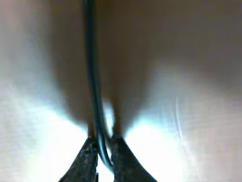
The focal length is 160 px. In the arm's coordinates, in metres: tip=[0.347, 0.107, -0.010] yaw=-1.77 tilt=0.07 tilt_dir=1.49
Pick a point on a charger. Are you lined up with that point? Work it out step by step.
Charger: at (90, 70)
Where the gripper would land: (100, 148)
Error right in the picture ≈ -0.004 m
Error up in the picture ≈ 0.047 m
Picture right, in the arm's axes = (cos(yaw), sin(yaw)) = (cos(-1.77), sin(-1.77)) = (-0.198, -0.980)
Picture up, in the arm's axes = (-sin(yaw), cos(yaw)) = (0.980, -0.198)
Move = error right · picture right + error up · picture up = -0.004 · (-0.198, -0.980) + 0.047 · (0.980, -0.198) = (0.047, -0.005) m
Target = tip + move = (0.347, 0.107) + (0.047, -0.005) = (0.394, 0.102) m
Length of the move = √(0.047² + (-0.005)²) = 0.047 m
Lined up (within 0.02 m)? 0.047 ≥ 0.02, so no
